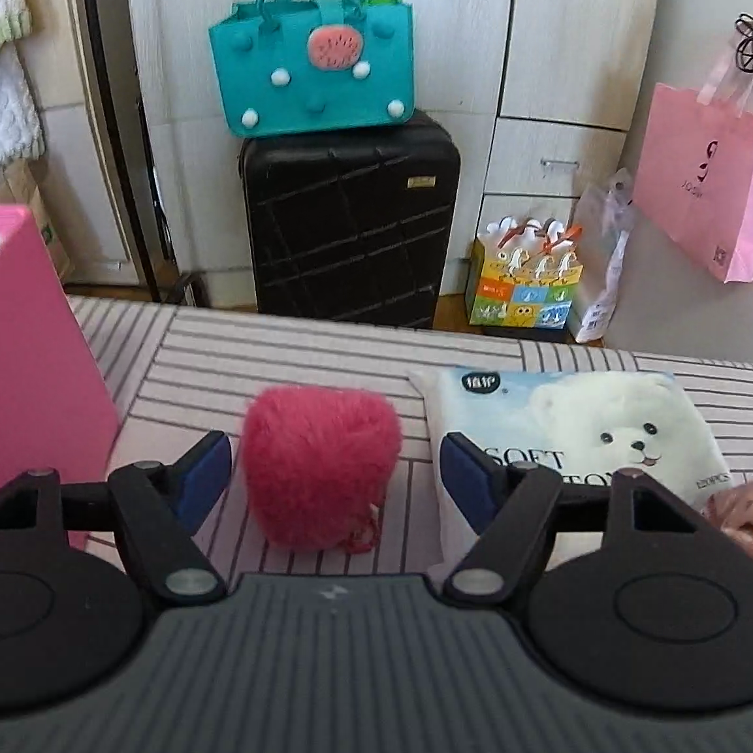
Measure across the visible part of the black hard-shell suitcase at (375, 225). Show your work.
Real span ≈ 34.2 cm
Edge pixels: (250, 242), (452, 215)
Apparent span = √((452 − 250)² + (242 − 215)²) = 204 px
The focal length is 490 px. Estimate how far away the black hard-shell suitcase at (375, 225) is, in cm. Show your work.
Distance = focal length × real span ÷ apparent span = 490 × 34.2 ÷ 204 = 82.1 cm
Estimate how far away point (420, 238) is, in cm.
81.4
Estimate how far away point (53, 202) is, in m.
1.047
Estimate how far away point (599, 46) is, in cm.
75.1
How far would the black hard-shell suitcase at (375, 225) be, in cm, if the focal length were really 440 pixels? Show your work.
Distance = focal length × real span ÷ apparent span = 440 × 34.2 ÷ 204 = 73.8 cm
